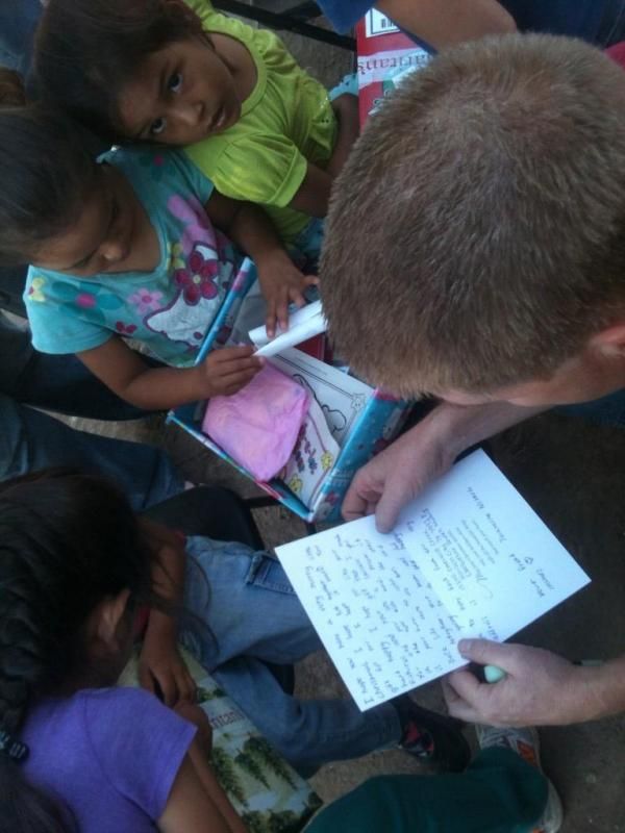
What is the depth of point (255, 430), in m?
1.287
